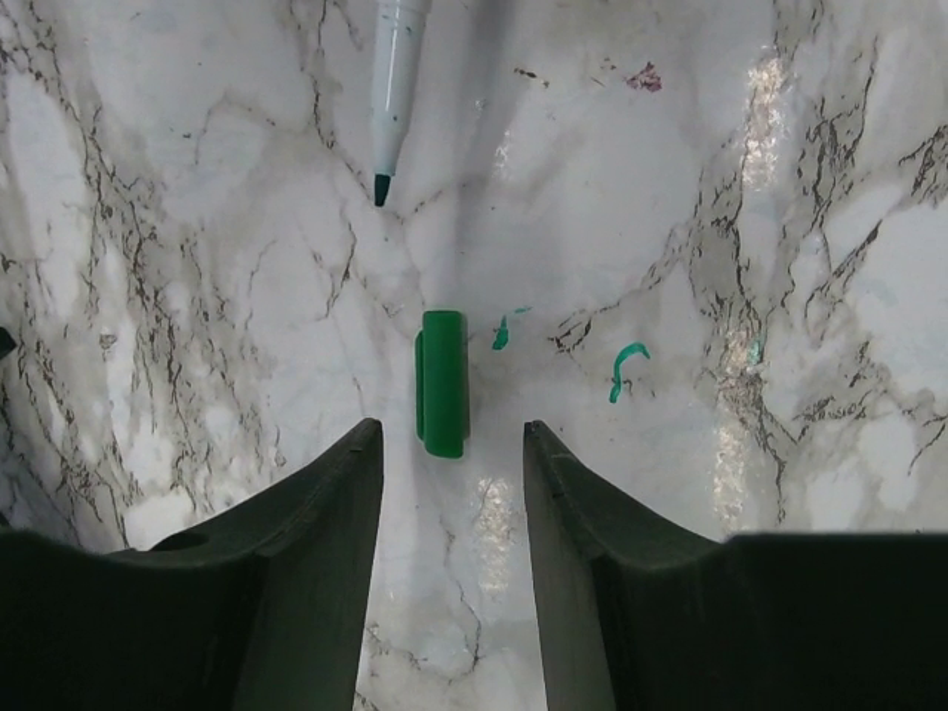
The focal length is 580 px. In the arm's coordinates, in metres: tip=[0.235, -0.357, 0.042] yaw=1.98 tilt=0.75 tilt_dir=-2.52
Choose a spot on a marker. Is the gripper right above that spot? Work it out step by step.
Marker: at (400, 28)
Where the gripper would land: (468, 418)
Offset right in the picture ≈ 0.000 m
Offset up in the picture ≈ 0.084 m
Picture right, in the arm's axes = (cos(yaw), sin(yaw)) = (cos(1.98), sin(1.98)) = (-0.398, 0.917)
Picture up, in the arm's axes = (-sin(yaw), cos(yaw)) = (-0.917, -0.398)
Move = offset right × picture right + offset up × picture up = 0.000 × (-0.398, 0.917) + 0.084 × (-0.917, -0.398) = (-0.077, -0.033) m
Goal = tip + move = (0.235, -0.357) + (-0.077, -0.033) = (0.158, -0.390) m
Distance to move = √((-0.077)² + (-0.033)²) = 0.084 m
Lined up (within 0.02 m)? 0.084 ≥ 0.02, so no
